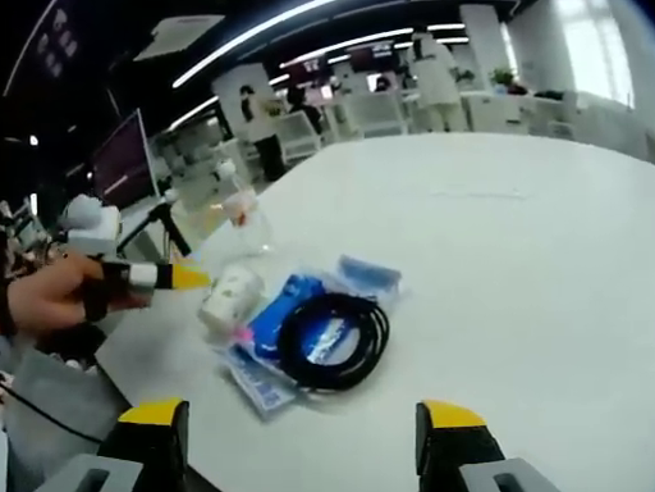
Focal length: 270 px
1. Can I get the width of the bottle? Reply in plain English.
That'd be about 6.1 cm.
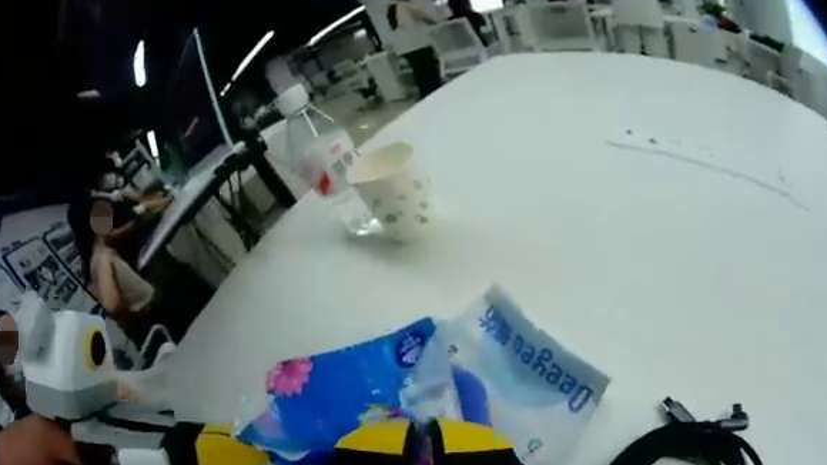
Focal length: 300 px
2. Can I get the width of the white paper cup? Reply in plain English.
That'd be about 5.7 cm.
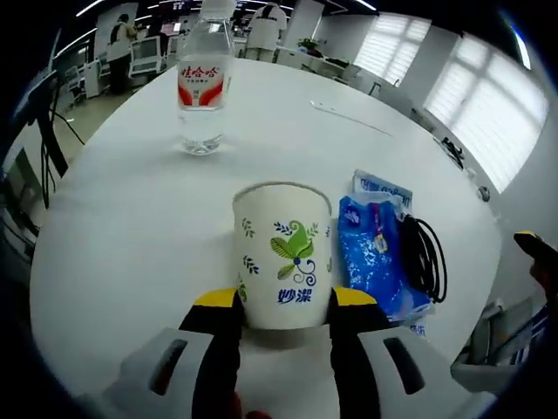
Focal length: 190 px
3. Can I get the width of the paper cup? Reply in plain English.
That'd be about 5.6 cm.
